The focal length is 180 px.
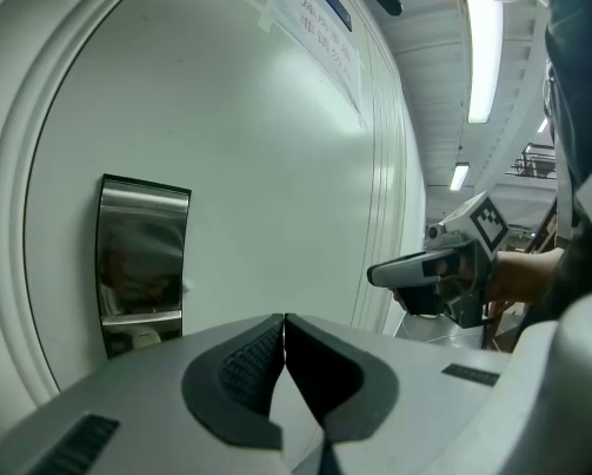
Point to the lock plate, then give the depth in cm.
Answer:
(142, 265), 10.4 cm

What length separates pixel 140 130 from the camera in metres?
0.093

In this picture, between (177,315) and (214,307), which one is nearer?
(177,315)

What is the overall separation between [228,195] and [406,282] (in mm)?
220

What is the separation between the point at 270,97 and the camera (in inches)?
7.10

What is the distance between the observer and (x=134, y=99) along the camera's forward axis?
8.2cm

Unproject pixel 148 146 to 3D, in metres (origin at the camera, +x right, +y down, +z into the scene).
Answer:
(-0.113, -0.070, 0.101)

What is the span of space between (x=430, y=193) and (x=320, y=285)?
9.891ft

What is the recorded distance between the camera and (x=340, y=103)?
0.304 metres

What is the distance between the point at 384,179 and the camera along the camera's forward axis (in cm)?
55.2

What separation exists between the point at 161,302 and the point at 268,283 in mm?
128

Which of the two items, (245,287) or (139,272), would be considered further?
(245,287)

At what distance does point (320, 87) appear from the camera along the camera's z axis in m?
0.251

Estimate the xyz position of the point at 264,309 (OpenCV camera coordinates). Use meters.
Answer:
(-0.040, 0.095, 0.222)

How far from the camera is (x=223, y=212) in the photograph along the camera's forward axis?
161mm

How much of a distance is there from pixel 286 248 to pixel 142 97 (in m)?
0.223

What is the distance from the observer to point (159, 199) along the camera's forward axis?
110mm

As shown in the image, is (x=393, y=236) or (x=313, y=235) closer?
(x=313, y=235)
